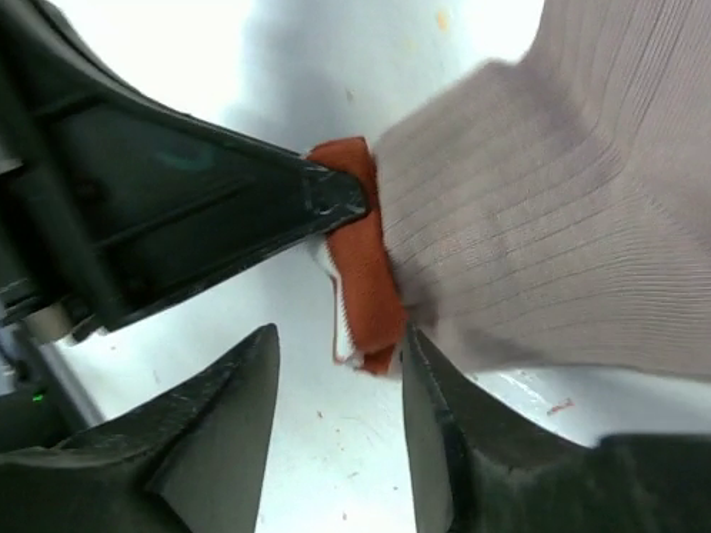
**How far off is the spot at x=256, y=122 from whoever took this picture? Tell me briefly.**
About 24.2 centimetres from the camera.

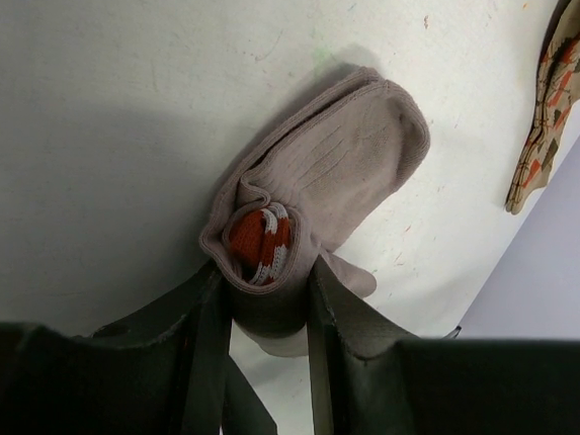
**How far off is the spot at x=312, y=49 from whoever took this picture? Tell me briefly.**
About 12.8 centimetres from the camera.

